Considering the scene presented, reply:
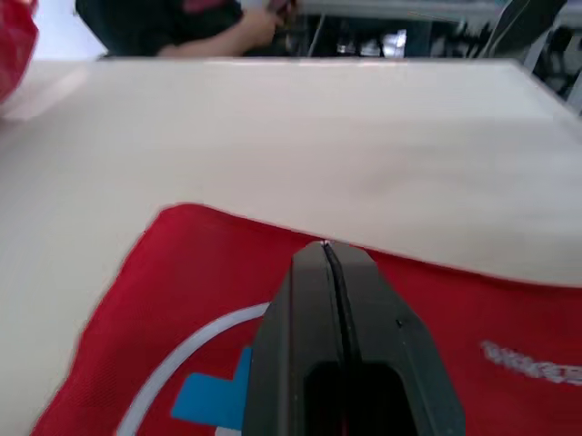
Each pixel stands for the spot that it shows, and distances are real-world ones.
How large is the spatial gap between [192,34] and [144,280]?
867mm

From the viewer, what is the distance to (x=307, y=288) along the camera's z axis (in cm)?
6.9

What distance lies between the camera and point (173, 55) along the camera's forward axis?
2.639 ft

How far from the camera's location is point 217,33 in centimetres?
87.5

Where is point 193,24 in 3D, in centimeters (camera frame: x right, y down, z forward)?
(-23.9, -46.6, 84.7)

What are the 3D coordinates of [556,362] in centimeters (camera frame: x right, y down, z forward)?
(9.5, 5.2, 12.6)

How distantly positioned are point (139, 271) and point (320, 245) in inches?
3.95

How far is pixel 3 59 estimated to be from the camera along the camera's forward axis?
0.33 meters

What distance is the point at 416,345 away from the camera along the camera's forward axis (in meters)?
0.06

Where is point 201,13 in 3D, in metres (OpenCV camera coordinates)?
(-0.220, -0.496, 0.849)

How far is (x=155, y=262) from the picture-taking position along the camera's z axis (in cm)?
15.4

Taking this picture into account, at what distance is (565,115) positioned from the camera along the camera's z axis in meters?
0.36

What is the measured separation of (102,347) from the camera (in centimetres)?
13.2

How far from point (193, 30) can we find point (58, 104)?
51.5 centimetres

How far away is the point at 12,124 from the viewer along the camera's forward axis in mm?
402
